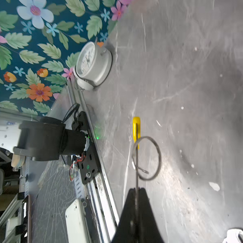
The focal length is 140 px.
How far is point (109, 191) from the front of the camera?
31.3 cm

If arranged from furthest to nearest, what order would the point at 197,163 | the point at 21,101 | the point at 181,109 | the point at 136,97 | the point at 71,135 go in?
1. the point at 21,101
2. the point at 71,135
3. the point at 136,97
4. the point at 181,109
5. the point at 197,163

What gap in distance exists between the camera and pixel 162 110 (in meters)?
0.257

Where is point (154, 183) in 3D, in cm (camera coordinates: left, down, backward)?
(-6.0, 10.3, -24.0)

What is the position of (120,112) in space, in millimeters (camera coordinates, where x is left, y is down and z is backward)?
(0, -23, -340)

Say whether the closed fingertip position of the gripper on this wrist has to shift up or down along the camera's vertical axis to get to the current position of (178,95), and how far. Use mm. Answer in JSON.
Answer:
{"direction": "up", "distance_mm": 92}

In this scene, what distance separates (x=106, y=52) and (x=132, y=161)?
0.300 meters

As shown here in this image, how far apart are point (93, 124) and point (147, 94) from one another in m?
0.192

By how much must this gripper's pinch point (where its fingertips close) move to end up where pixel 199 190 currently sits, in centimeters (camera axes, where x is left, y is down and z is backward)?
(-10.4, 4.6, -9.3)

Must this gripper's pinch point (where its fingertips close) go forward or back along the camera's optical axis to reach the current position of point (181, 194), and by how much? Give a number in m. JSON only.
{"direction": "forward", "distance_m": 0.110}

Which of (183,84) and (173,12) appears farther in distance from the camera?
(173,12)

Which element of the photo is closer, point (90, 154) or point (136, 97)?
point (136, 97)

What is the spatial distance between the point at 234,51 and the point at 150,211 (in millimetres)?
242

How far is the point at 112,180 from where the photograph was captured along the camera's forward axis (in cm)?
31.6

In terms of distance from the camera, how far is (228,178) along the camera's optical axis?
168mm

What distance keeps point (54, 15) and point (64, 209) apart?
0.550 m

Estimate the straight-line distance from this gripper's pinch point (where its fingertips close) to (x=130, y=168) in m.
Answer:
0.195

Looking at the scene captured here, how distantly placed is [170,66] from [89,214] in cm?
35.2

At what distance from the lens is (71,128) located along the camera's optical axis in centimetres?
50.2

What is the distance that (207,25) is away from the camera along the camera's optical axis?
0.731ft

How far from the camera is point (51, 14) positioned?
1.456 feet

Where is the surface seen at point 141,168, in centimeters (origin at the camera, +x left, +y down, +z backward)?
(-4.0, 8.6, -26.6)

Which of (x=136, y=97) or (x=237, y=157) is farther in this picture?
(x=136, y=97)

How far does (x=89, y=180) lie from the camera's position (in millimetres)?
362

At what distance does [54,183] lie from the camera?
48.9 cm

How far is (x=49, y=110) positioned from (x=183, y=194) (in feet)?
2.195

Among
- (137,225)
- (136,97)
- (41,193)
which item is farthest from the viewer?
(41,193)
